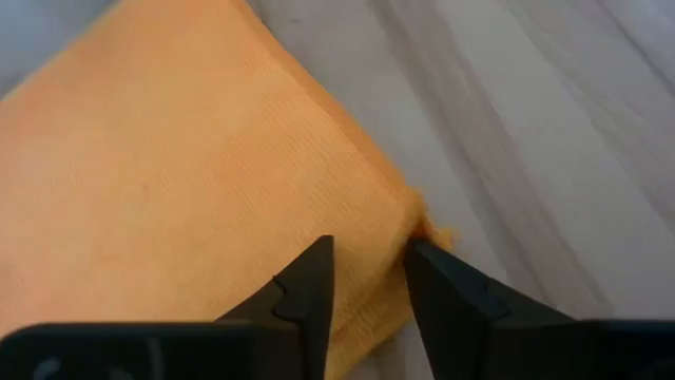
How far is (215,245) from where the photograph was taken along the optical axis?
12.7 centimetres

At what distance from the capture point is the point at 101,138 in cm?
15.5

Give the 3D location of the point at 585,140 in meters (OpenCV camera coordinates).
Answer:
(0.079, -0.017, 0.108)

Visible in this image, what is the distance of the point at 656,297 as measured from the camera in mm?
92

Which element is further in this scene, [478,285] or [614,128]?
[614,128]

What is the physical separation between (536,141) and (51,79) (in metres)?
0.23

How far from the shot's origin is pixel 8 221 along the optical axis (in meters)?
0.15

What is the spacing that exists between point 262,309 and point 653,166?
11.9 centimetres

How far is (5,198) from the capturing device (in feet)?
0.52

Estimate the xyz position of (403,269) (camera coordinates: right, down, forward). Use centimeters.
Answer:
(2.0, 2.5, 11.0)

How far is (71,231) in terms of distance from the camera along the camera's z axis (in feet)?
0.48

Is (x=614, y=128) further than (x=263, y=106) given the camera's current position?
No

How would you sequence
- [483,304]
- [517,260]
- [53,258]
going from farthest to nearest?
1. [53,258]
2. [517,260]
3. [483,304]

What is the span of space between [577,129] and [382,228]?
71 mm

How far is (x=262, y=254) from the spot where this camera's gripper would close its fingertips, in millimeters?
40

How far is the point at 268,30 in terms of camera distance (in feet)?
0.50

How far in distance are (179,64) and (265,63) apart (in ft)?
0.14

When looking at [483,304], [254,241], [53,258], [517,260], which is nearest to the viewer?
[483,304]

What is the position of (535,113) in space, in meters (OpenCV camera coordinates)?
(0.066, -0.027, 0.114)

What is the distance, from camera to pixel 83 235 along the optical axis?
14.4 cm

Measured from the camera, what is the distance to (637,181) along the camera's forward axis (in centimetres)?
10.1

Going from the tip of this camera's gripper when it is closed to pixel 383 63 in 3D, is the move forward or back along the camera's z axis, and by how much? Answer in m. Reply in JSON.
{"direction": "forward", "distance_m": 0.024}

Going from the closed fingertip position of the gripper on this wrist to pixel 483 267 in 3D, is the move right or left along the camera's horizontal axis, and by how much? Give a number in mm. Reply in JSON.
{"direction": "right", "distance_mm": 34}

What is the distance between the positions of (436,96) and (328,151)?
4.4cm

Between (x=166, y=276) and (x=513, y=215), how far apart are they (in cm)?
12.5

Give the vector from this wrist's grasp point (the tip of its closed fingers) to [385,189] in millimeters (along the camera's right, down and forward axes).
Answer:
(5, -20, 5)

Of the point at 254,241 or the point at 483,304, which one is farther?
the point at 254,241
